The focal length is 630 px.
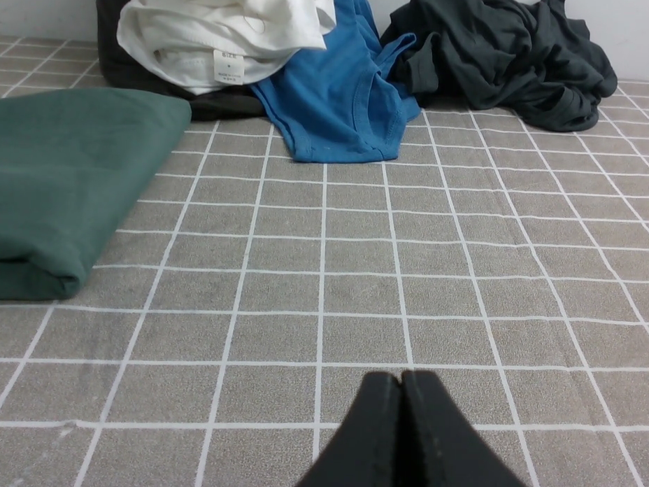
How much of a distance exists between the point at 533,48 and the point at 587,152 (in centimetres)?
12.0

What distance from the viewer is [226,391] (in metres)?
0.31

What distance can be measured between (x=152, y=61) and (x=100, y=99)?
92 millimetres

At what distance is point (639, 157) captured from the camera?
56.1cm

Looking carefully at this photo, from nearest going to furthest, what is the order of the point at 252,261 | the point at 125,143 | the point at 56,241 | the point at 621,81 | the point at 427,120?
the point at 56,241 < the point at 252,261 < the point at 125,143 < the point at 427,120 < the point at 621,81

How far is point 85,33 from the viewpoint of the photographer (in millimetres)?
730

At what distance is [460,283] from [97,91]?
1.042 feet

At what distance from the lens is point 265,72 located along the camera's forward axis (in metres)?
0.57

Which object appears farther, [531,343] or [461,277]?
[461,277]

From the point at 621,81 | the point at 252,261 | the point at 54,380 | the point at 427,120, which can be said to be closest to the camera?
the point at 54,380

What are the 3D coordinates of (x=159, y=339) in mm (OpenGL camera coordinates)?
(-84, -50, -336)

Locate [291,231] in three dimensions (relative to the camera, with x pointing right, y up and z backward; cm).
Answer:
(-2.2, 0.8, -42.4)

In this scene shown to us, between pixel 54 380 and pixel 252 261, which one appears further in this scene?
pixel 252 261

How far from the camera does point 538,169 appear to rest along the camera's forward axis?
52.7 centimetres

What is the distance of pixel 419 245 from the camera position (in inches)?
16.46

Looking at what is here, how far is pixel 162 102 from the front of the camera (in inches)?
20.48

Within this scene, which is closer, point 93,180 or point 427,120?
point 93,180

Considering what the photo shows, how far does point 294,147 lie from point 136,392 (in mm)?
275

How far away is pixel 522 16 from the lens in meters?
0.61

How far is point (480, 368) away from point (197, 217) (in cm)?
21.6

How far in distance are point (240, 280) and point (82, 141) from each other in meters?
0.17

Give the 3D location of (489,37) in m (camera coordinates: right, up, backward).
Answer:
(0.159, 0.199, -0.604)

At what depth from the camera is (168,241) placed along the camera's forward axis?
0.41 m
